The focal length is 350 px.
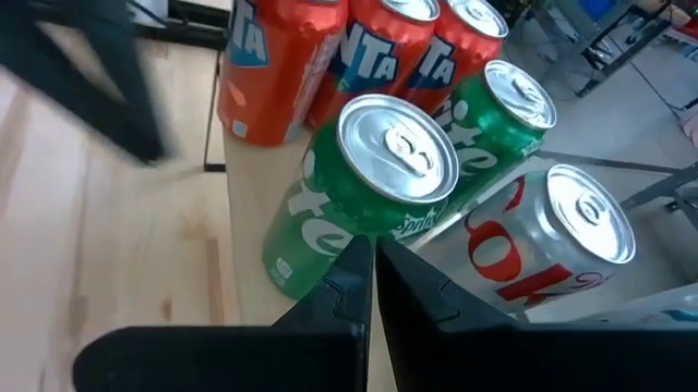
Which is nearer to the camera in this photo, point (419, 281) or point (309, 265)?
point (419, 281)

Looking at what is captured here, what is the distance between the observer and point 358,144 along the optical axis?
0.13 meters

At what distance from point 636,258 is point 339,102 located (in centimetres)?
256.1

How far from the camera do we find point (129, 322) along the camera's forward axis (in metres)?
0.30

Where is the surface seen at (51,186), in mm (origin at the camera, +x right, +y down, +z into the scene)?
(-280, -6, 332)

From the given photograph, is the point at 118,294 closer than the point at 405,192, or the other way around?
the point at 405,192

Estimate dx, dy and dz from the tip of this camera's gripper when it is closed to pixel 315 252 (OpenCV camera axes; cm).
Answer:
(-2.5, 0.9, 5.7)

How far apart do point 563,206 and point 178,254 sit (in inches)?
12.81

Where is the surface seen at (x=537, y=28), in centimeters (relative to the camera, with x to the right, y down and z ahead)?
(178.7, -154.2, 329.3)

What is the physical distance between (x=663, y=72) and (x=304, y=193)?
17.605 ft

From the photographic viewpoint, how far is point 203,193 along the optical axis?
38.8cm

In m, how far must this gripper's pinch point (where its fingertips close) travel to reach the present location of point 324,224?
0.04

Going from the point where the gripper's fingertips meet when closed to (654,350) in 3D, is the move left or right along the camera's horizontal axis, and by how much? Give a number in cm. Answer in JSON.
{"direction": "right", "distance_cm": 2.1}

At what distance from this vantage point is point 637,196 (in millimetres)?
2371

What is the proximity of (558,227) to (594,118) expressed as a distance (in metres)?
3.51

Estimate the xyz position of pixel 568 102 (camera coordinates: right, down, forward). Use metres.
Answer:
(1.851, -0.752, 2.927)

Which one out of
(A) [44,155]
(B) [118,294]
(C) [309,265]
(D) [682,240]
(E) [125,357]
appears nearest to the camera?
(E) [125,357]

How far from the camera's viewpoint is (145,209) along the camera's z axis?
35.5 centimetres

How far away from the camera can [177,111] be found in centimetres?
43.0

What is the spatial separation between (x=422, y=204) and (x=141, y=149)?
3.65 inches

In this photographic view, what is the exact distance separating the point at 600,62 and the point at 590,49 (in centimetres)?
14.7

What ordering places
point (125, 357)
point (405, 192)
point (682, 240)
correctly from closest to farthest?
point (125, 357)
point (405, 192)
point (682, 240)

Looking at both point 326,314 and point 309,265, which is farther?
point 309,265

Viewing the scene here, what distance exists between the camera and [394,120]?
0.482ft

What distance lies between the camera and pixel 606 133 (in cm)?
288.4

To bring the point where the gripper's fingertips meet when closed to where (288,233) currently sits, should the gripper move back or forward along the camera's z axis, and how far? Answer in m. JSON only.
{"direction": "forward", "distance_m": 0.066}

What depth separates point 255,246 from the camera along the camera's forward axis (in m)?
0.23
